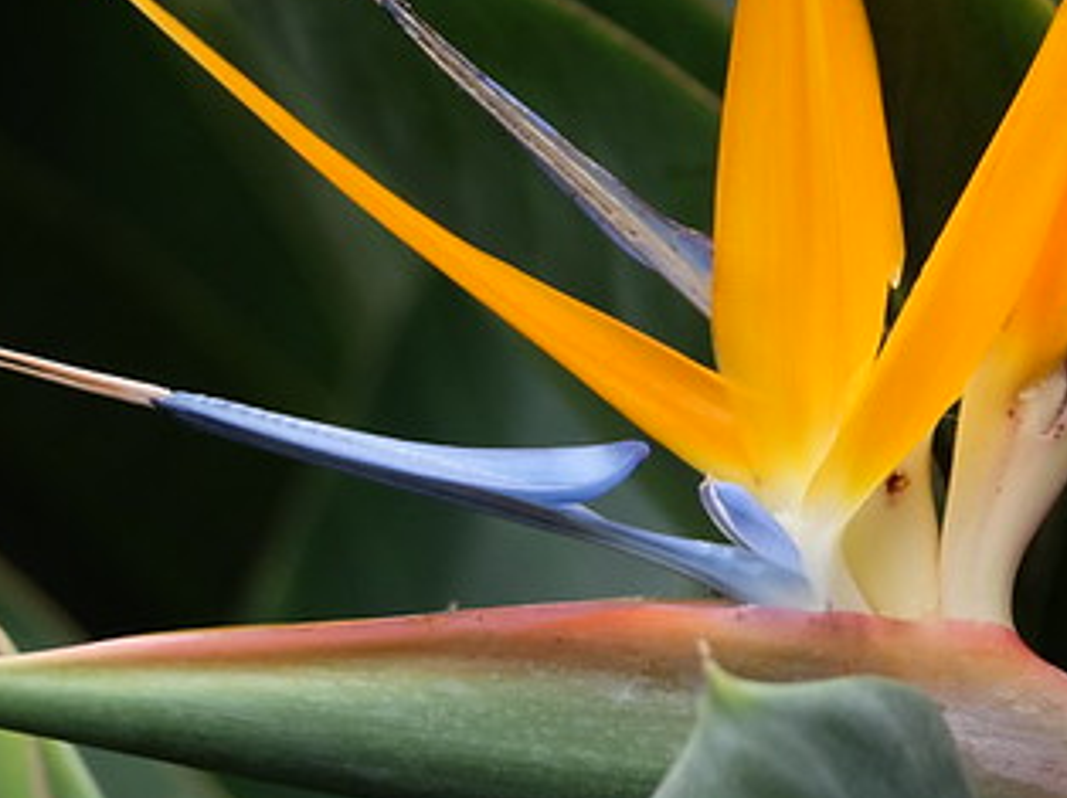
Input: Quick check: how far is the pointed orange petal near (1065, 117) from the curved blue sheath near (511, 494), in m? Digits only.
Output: 0.076
